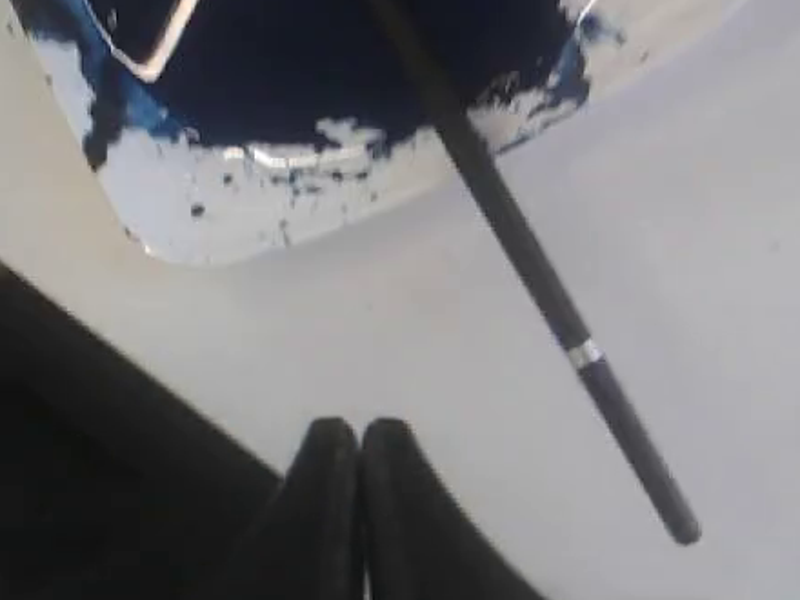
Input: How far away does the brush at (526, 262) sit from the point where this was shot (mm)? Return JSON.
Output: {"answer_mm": 285}
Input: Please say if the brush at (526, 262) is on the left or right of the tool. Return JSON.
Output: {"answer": "right"}
